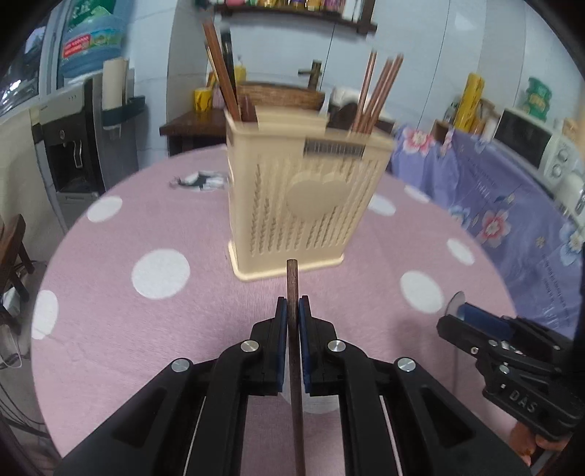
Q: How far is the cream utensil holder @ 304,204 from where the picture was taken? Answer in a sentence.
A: That's 7.2 in.
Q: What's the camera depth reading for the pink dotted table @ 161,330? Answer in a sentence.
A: The camera is 6.7 in from the pink dotted table @ 161,330.
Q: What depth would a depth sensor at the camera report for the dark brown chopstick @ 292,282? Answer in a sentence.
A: I'd estimate 5.3 in.
